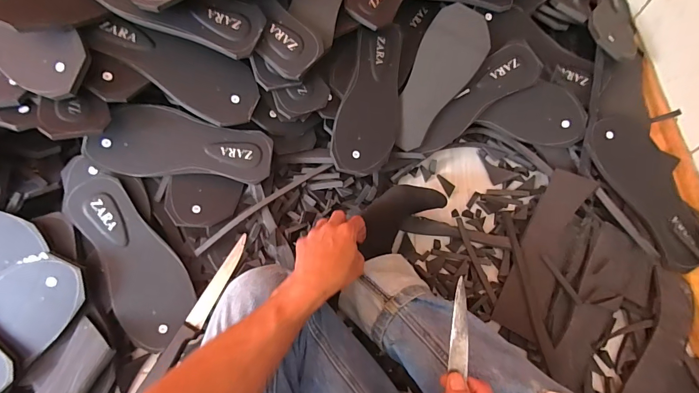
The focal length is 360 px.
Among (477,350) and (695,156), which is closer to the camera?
(477,350)

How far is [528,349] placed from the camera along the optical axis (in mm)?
508

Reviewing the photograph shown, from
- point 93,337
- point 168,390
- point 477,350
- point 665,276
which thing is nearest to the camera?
point 168,390

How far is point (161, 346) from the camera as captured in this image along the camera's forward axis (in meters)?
0.493

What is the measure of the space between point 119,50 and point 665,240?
822mm

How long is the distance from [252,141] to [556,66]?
513 mm

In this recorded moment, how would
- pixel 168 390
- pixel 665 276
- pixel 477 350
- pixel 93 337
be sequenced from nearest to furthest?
pixel 168 390 < pixel 477 350 < pixel 93 337 < pixel 665 276

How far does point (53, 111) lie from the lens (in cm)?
46.1

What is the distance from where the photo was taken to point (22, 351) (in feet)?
1.475

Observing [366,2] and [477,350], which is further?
[366,2]

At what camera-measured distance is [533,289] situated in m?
0.512

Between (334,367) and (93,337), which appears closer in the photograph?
(334,367)

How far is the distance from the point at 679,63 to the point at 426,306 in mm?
601

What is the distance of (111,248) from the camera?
1.607 feet

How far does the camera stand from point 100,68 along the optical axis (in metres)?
0.478

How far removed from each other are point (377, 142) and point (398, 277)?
213 mm

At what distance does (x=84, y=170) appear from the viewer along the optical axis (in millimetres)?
499

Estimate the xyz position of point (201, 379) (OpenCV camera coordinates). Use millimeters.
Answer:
(-121, 149, 294)

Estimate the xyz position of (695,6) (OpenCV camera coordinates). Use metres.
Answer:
(0.551, -0.302, 0.574)

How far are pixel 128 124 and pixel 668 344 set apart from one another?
808mm

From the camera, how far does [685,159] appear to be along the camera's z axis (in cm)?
58.7

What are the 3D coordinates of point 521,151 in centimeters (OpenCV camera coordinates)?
(28.8, -7.6, 60.3)

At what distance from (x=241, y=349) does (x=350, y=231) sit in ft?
0.558
